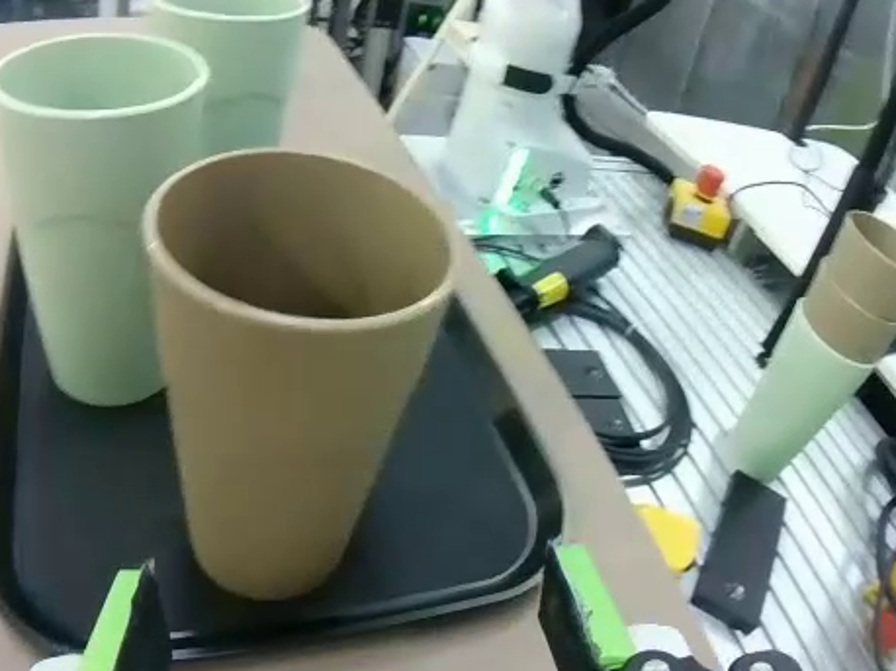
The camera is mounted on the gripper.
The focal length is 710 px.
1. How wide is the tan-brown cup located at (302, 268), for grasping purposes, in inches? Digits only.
2.8
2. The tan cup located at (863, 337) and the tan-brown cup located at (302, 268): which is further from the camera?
tan cup
